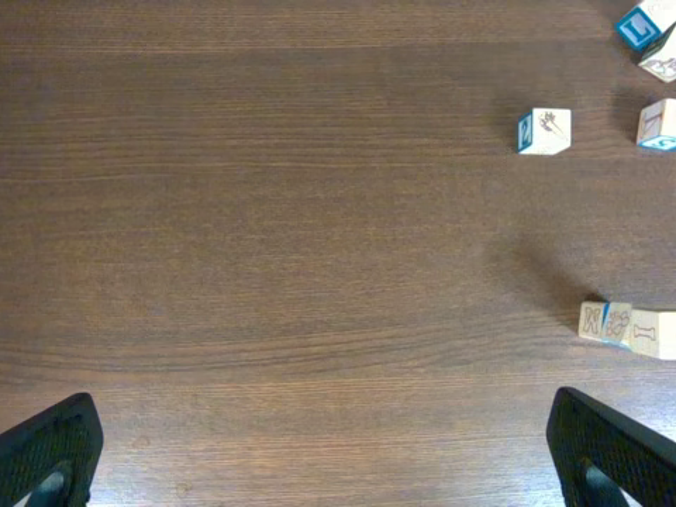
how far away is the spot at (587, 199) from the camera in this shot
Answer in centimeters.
39.5 cm

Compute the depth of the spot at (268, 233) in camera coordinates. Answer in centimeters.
38.1 cm

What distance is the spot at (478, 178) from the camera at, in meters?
0.392 m

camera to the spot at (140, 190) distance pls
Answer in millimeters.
378 mm

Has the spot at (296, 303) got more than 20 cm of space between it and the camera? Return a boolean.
True

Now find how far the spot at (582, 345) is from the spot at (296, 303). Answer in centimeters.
24.4 cm

